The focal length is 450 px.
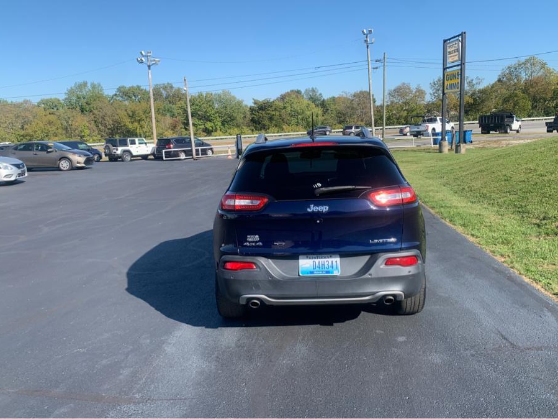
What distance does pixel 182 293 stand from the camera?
5.30 m

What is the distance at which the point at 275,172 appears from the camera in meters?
4.01

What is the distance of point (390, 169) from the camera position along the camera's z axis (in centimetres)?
399

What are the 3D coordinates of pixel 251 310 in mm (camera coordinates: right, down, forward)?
(-282, 1047, 4680)

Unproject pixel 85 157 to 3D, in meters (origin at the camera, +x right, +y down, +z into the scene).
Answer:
(-11.16, -3.00, 26.24)

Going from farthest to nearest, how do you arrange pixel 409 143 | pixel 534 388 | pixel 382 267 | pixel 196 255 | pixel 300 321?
1. pixel 409 143
2. pixel 196 255
3. pixel 300 321
4. pixel 382 267
5. pixel 534 388

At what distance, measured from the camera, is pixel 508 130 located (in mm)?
40575

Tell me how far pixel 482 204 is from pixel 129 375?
871cm

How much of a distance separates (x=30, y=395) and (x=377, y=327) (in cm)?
288

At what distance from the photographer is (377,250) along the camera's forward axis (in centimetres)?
371

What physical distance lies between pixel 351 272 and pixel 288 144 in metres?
1.33

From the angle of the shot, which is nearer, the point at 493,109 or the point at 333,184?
the point at 333,184

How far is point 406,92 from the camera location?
7364 cm

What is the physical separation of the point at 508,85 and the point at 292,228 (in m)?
82.6

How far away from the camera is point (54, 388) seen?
133 inches

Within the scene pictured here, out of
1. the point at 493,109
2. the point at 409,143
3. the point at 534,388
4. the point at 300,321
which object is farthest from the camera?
the point at 493,109

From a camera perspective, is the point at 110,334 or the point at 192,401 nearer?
the point at 192,401

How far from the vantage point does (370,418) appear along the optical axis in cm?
286

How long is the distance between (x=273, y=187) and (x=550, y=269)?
3.90 m

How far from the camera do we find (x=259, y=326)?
4355mm

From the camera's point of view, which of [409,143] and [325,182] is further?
[409,143]

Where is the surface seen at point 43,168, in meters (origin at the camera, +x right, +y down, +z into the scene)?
(-14.56, -2.52, 28.12)

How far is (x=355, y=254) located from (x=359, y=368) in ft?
2.91
